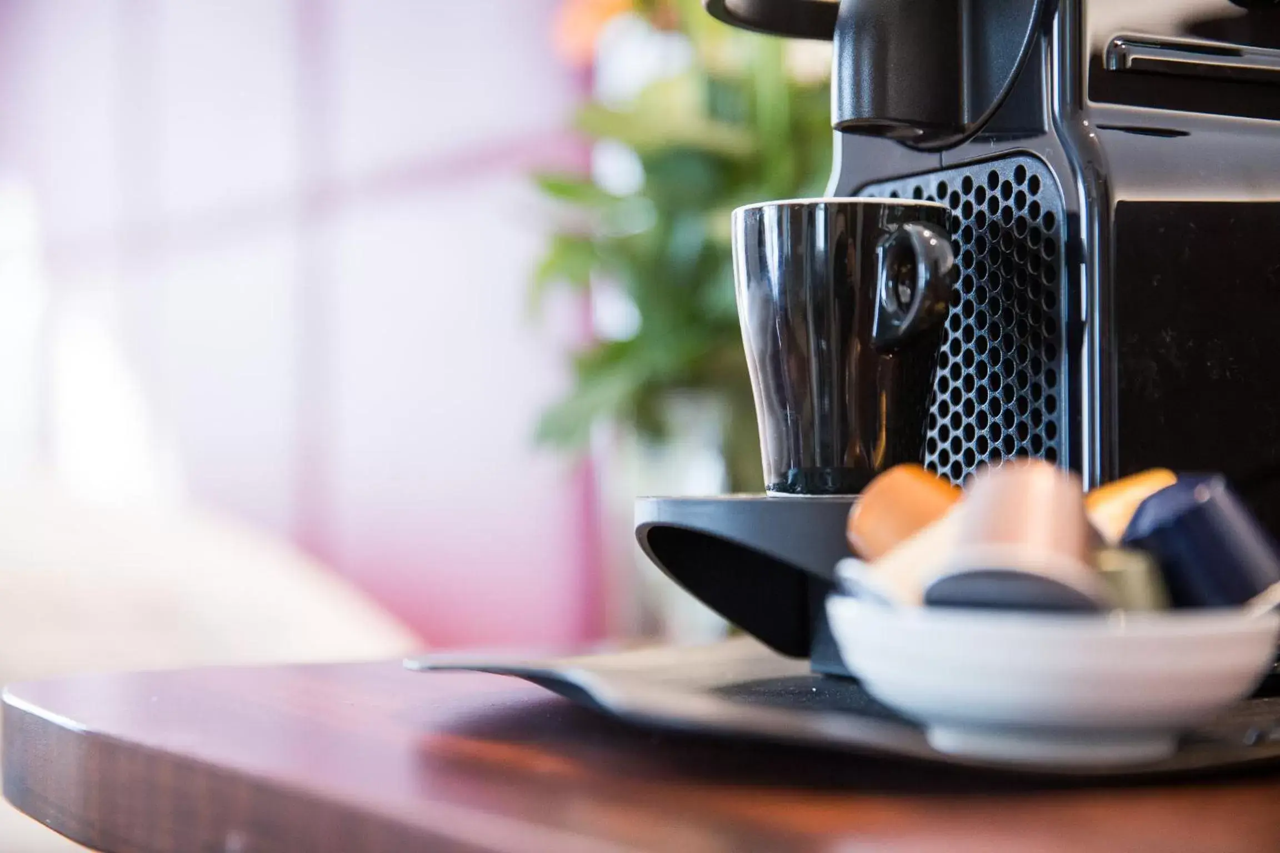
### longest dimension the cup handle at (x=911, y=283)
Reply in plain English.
The maximum extent of the cup handle at (x=911, y=283) is roughly 3.4 cm.

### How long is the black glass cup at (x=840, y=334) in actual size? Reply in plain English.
The span of the black glass cup at (x=840, y=334) along its longest direction is 8.1 cm.

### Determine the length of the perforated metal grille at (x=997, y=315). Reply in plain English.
The object referred to as the perforated metal grille at (x=997, y=315) is roughly 8.7 cm long.

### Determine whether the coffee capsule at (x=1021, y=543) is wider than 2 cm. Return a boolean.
true

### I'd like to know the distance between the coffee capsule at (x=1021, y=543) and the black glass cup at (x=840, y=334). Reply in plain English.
The coffee capsule at (x=1021, y=543) and the black glass cup at (x=840, y=334) sit about 13.7 cm from each other.

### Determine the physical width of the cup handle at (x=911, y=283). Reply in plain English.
The real-world width of the cup handle at (x=911, y=283) is close to 2.0 cm.

